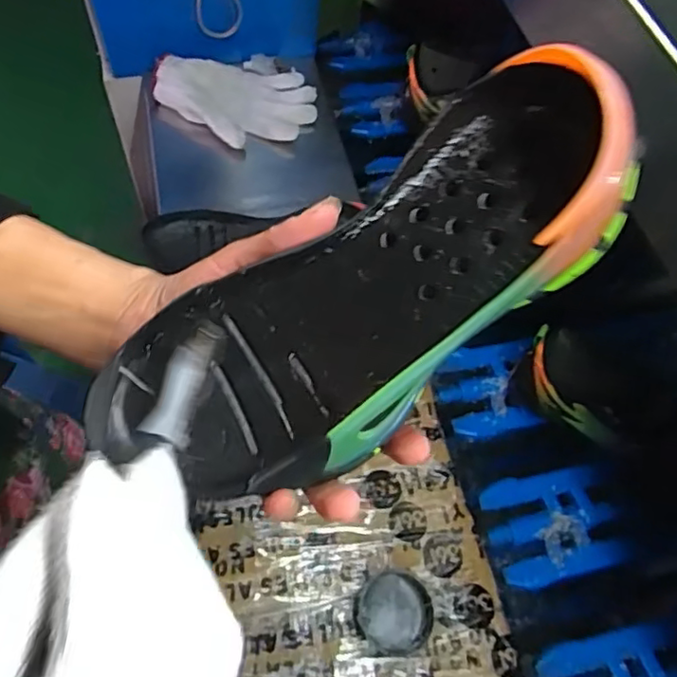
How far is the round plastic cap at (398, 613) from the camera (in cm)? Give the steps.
Edge pixels: (393, 570), (393, 656)
Real size ≈ 7.1 cm
Size in the image = 656 - 570 = 86 px
Focal length ≈ 610 px
Distance = focal length * real size / size in the image = 610 * 7.1 / 86 = 50.4 cm
